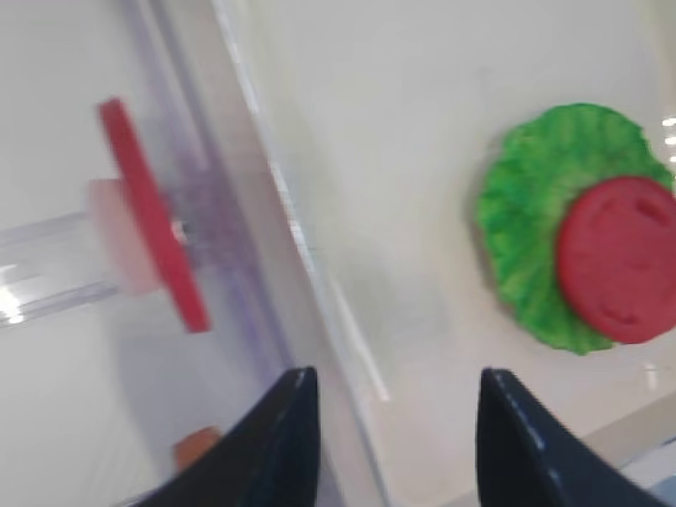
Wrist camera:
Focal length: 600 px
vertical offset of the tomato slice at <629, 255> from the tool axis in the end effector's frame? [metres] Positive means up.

-0.038

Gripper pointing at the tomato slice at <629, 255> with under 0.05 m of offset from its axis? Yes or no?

no

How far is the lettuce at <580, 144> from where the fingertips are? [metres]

0.213

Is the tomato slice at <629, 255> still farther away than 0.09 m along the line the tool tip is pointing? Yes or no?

yes

